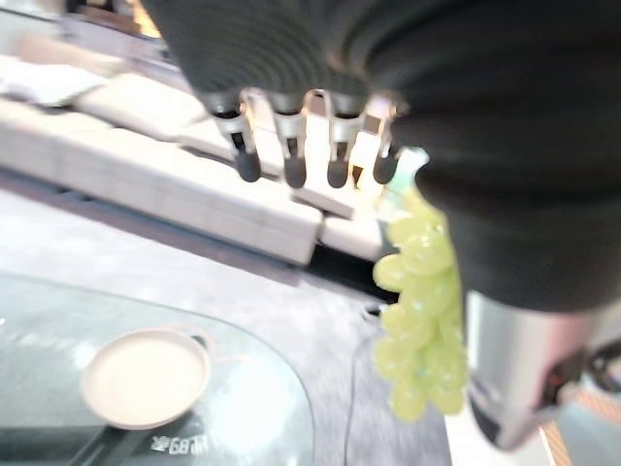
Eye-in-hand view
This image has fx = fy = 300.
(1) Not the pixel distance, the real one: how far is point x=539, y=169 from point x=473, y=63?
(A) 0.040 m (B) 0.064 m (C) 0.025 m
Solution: (C) 0.025 m
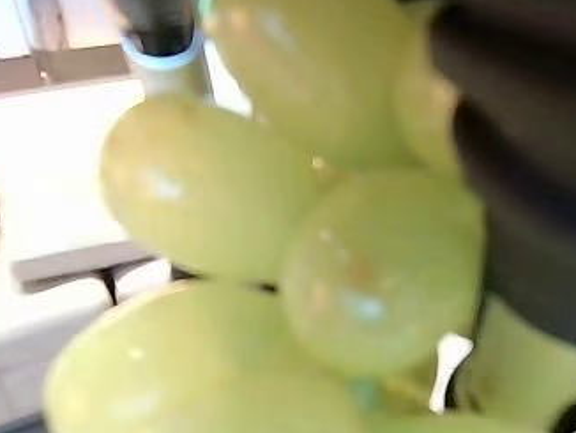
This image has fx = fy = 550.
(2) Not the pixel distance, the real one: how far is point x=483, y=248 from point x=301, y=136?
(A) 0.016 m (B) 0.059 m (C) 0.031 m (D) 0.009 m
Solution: (C) 0.031 m
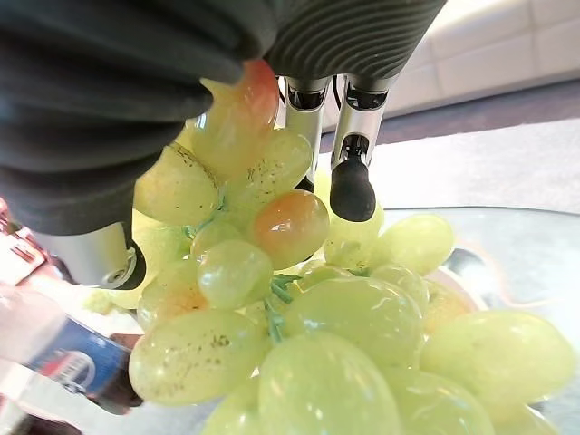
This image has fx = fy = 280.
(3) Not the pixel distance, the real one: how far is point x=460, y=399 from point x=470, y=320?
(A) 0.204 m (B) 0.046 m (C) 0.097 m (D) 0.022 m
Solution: (D) 0.022 m
